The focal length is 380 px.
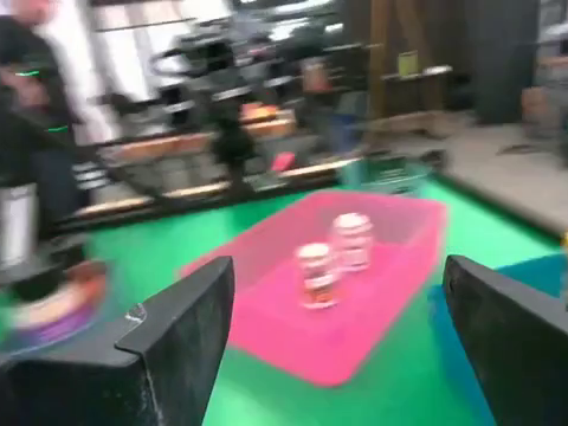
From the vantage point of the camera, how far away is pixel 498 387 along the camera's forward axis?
85mm

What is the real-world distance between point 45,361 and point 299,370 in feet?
1.003

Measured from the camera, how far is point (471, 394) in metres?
0.277

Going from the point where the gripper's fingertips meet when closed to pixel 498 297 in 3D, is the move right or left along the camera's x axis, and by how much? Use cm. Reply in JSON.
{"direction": "right", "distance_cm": 3.0}

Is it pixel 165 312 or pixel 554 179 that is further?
pixel 554 179

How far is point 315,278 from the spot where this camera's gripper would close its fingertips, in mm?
289

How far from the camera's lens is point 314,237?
0.510m

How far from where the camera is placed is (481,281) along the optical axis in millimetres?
91

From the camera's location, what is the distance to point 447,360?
1.025ft

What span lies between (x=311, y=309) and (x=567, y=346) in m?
0.358

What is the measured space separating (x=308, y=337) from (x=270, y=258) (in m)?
0.178

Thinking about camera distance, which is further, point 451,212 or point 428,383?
point 451,212

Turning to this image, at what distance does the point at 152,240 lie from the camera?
2.258 ft

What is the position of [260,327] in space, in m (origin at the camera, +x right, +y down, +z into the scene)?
(-0.019, 0.096, 0.325)

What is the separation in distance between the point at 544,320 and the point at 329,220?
0.455 meters

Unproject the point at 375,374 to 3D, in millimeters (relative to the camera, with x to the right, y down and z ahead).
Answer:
(77, 135, 316)

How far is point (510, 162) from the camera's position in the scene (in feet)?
9.972

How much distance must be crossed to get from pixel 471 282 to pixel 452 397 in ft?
0.774

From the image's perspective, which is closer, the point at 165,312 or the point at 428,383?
the point at 165,312

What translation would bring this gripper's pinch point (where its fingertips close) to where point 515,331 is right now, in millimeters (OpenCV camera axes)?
(31, 7, -30)

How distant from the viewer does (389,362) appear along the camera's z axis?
0.325 meters

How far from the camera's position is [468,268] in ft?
0.323

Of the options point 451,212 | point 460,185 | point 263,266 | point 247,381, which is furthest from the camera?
point 460,185

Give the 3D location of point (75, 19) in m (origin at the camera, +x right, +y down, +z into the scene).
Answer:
(-1.395, -1.299, 2.660)

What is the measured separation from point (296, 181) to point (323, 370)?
1.675ft

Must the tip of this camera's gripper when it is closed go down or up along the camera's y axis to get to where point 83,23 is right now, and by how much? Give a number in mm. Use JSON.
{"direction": "up", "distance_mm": 1296}

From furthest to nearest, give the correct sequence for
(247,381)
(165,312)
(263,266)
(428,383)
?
1. (263,266)
2. (247,381)
3. (428,383)
4. (165,312)
